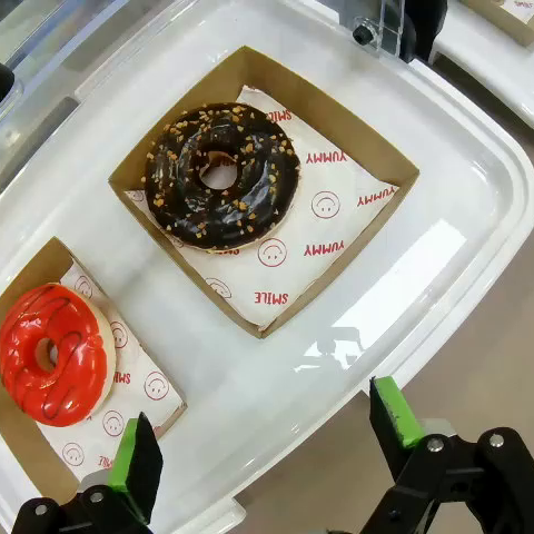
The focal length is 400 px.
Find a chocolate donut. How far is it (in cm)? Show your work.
Pixel: (217, 134)
Endpoints: (160, 137), (284, 215)
Apparent size = sqrt((284 - 160)^2 + (215 - 137)^2) = 146 px
True size: about 9.1 cm
Distance = focal length * true size / apparent size = 400 * 9.1 / 146 = 24.9 cm
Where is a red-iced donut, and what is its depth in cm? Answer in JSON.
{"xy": [59, 395], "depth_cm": 22.8}
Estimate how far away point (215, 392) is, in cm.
23.9
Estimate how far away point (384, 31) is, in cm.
20.7
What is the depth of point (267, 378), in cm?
23.6
